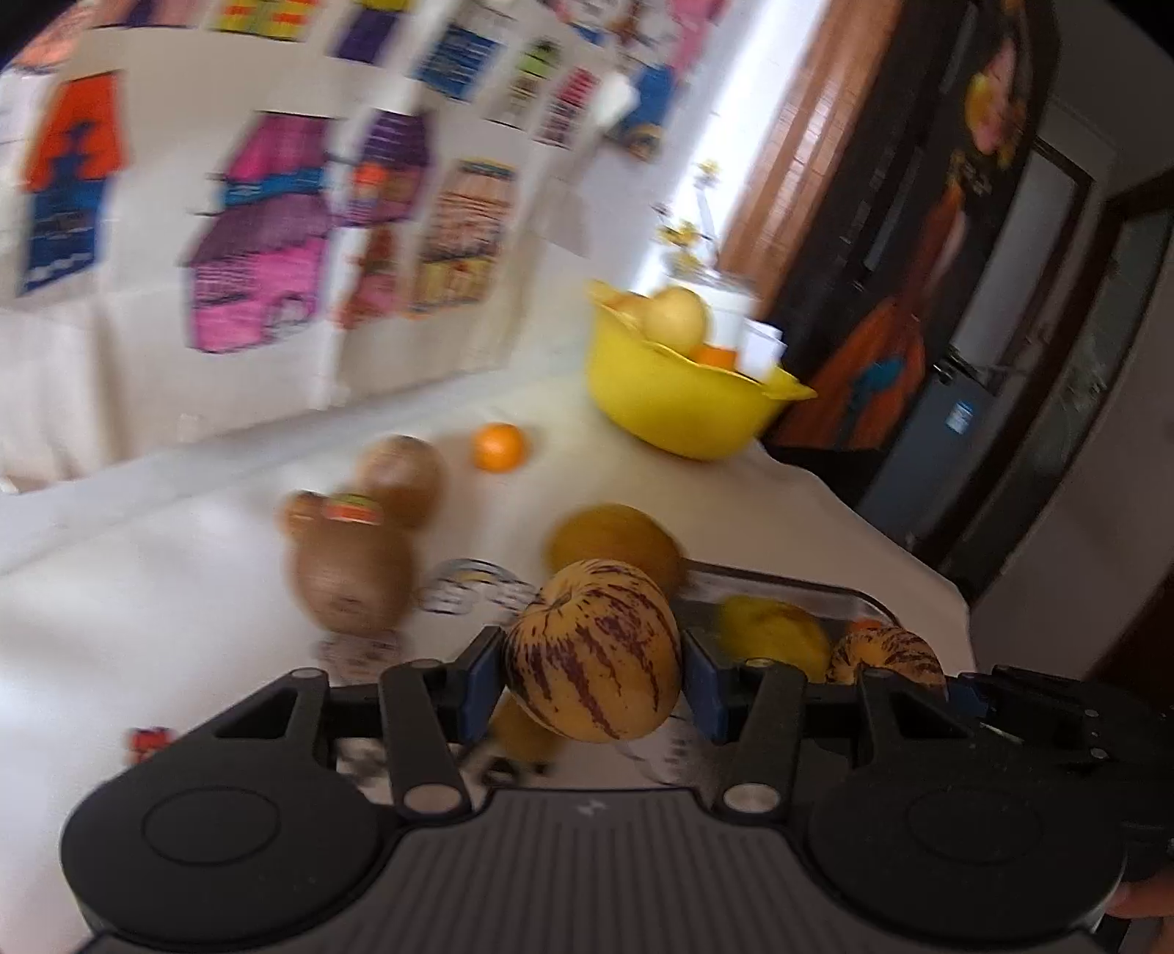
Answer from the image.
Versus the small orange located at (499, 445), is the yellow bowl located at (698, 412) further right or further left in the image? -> right
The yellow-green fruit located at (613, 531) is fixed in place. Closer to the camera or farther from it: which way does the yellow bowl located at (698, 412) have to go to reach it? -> closer
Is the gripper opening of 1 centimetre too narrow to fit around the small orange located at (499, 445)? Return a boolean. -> true
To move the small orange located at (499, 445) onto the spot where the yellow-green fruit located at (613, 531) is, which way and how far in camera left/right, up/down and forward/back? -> right 6.8 centimetres, down 5.0 centimetres, back 7.6 centimetres
